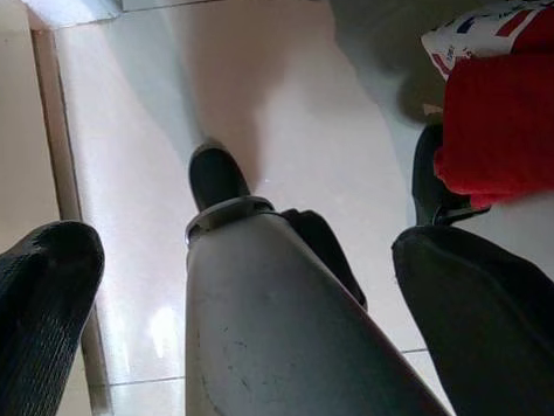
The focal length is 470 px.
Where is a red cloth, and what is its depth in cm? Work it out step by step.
Position in the image: (514, 106)
Endpoints: (509, 55), (509, 199)
Apparent size = 199 - 55 = 144 px
Physical size ≈ 10.7 cm
Distance = focal length · physical size / apparent size = 470 · 10.7 / 144 = 34.9 cm
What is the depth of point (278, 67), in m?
0.59
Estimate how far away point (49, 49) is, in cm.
57.9
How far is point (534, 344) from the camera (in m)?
0.07
